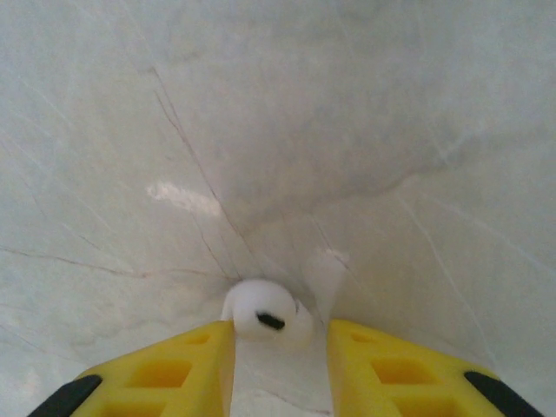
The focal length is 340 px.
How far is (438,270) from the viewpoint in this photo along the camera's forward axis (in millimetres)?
78

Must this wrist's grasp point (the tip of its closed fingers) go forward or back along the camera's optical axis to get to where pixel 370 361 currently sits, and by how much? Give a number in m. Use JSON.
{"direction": "back", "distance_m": 0.025}

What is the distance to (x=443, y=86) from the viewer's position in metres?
0.060

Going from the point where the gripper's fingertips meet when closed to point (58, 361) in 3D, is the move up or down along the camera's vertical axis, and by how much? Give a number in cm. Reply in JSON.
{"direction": "down", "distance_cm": 2.7}

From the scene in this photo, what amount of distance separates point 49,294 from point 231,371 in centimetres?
7.3

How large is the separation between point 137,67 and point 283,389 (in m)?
0.103

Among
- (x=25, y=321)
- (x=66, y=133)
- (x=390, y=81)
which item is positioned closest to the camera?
(x=390, y=81)

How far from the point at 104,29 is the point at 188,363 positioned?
2.78 inches

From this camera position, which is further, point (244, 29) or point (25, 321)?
point (25, 321)

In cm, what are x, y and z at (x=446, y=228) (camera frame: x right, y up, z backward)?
(3.7, -0.4, -7.2)

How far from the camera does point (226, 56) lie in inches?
2.62

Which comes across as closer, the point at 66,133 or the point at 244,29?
the point at 244,29

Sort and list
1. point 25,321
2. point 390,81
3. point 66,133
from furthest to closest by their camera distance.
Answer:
point 25,321 → point 66,133 → point 390,81

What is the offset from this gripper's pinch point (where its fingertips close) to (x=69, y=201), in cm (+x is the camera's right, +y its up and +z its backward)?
(-5.8, 3.7, -0.2)

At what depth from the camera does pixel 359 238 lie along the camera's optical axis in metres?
0.079

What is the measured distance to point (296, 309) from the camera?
9.1 cm

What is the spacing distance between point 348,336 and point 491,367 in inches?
1.63

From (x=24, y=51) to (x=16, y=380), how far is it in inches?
5.90

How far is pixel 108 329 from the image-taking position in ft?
0.390

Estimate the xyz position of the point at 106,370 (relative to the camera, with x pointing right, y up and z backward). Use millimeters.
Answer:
(-32, -31, -65)

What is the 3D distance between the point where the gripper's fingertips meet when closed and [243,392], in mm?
39

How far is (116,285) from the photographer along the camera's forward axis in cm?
10.6

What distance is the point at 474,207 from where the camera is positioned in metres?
0.069

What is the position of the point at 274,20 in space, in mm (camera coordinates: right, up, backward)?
(0, 34, -62)

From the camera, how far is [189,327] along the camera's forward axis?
4.23 inches

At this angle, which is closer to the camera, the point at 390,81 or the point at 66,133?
the point at 390,81
